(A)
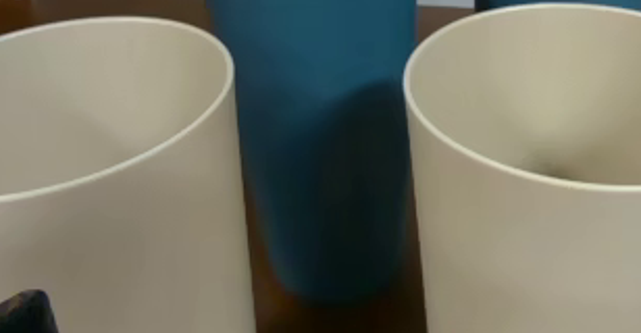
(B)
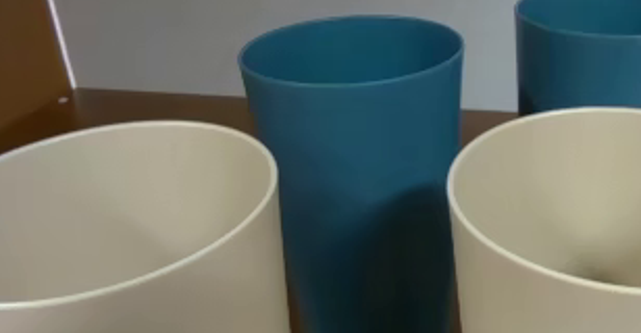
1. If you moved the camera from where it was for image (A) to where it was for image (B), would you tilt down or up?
up
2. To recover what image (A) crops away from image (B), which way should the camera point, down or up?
up
